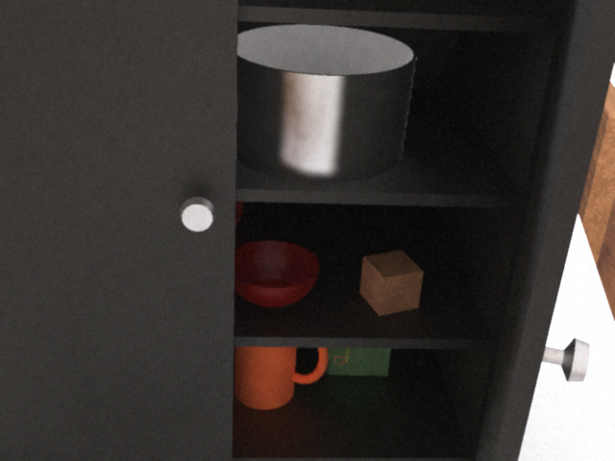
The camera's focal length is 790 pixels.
Operator: Say which is nearer to the lens: the pot at pixel (x=322, y=107) or the bowl at pixel (x=274, y=272).
(A) the pot
(B) the bowl
Robot: A
Operator: The block at pixel (x=391, y=282) is it farther from camera than the spot at pixel (x=381, y=375)?
(A) No
(B) Yes
Robot: A
Operator: Which has the larger distance to the camera, the spot at pixel (x=194, y=15) or the spot at pixel (x=152, y=452)?
(A) the spot at pixel (x=152, y=452)
(B) the spot at pixel (x=194, y=15)
Robot: A
Operator: Can you tell how far the spot at pixel (x=37, y=85) is from the camera?
(A) 34.7 cm
(B) 58.9 cm
(C) 99.9 cm
Robot: B
Operator: Compute the depth of the spot at pixel (x=587, y=327) in camera coordinates.
(A) 172.4 cm
(B) 106.0 cm
Robot: B
Operator: When you look at this picture and think about how far things are from the camera, which would you say is nearer, the spot at pixel (x=296, y=421) or the spot at pixel (x=222, y=352)?
(A) the spot at pixel (x=296, y=421)
(B) the spot at pixel (x=222, y=352)
Robot: B
